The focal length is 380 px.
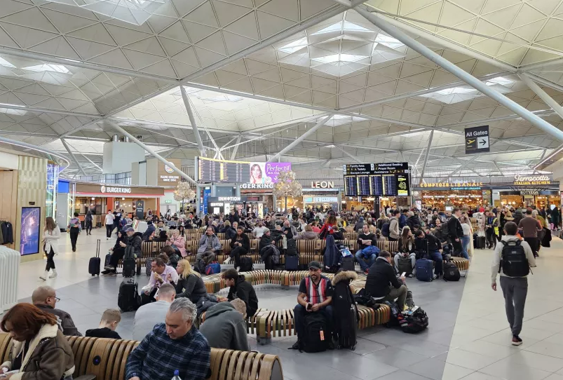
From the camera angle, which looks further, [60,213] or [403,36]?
[60,213]

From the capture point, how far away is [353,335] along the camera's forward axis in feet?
16.6

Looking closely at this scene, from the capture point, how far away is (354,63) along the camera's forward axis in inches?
781

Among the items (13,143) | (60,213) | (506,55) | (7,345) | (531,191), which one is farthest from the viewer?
(531,191)

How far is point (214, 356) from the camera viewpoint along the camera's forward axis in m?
2.82

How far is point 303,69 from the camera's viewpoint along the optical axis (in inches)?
792

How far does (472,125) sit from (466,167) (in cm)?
3150

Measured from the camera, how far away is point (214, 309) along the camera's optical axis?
3.71 m

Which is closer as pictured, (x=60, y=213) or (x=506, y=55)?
(x=506, y=55)

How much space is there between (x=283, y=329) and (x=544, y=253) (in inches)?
500

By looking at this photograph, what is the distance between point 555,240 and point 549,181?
31.2m

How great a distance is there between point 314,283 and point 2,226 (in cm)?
1064

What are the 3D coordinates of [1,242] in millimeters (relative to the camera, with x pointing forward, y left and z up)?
(11168, 8140, -1523)

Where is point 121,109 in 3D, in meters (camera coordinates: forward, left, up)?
(24.22, 10.09, 5.06)

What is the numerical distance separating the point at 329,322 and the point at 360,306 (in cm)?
99

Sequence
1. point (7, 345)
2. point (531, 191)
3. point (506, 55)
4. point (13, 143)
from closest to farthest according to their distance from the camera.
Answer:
point (7, 345), point (13, 143), point (506, 55), point (531, 191)

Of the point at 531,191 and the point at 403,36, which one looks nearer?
the point at 403,36

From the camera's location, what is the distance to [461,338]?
5.35 metres

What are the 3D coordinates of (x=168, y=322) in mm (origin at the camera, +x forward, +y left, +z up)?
(2700, 801, -938)

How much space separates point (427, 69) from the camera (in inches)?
741

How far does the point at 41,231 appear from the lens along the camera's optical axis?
45.8 ft

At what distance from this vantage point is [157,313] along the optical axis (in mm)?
3958

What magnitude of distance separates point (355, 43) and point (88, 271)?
14629 mm
